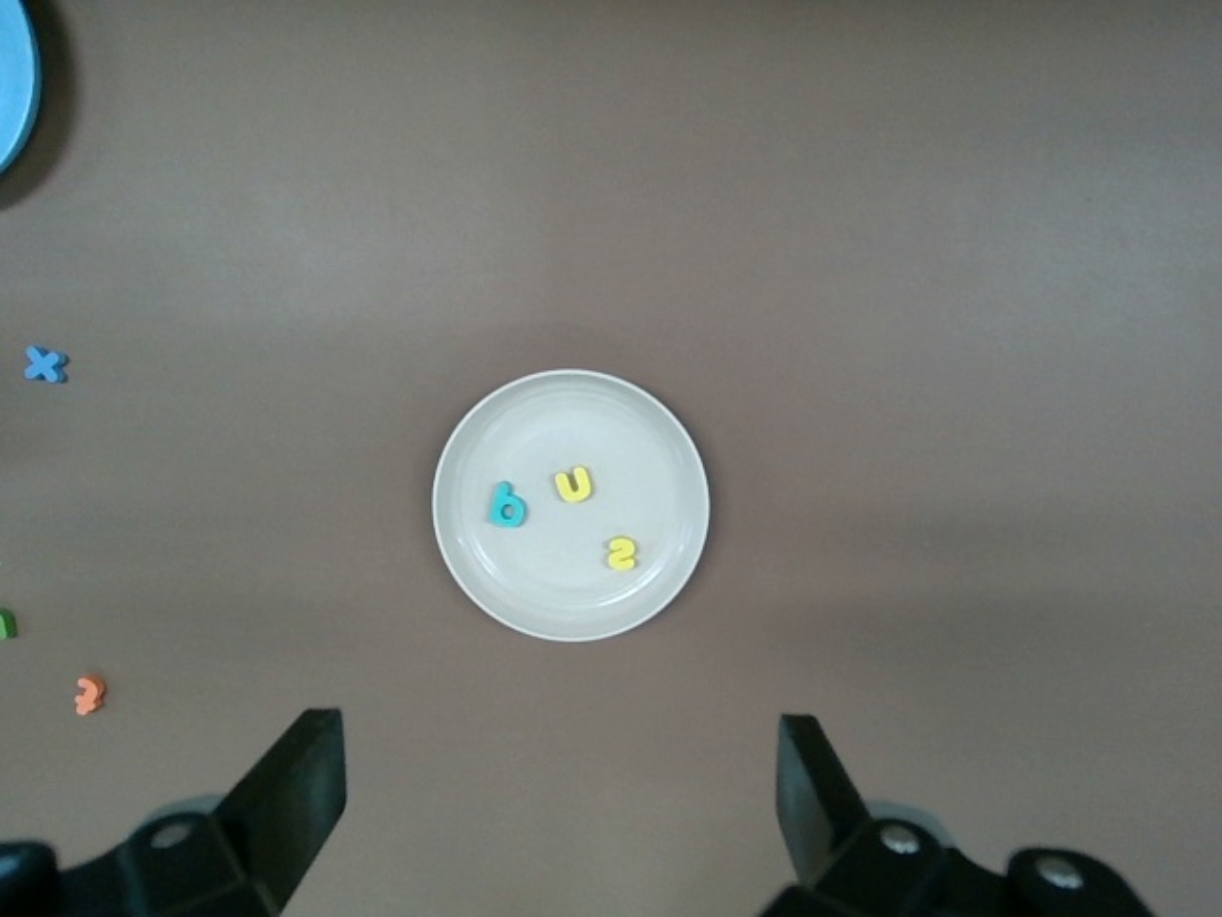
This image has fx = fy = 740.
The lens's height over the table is 54.1 cm.
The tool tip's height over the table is 38.9 cm.
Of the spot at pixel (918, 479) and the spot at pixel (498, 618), the spot at pixel (498, 618) is higher.
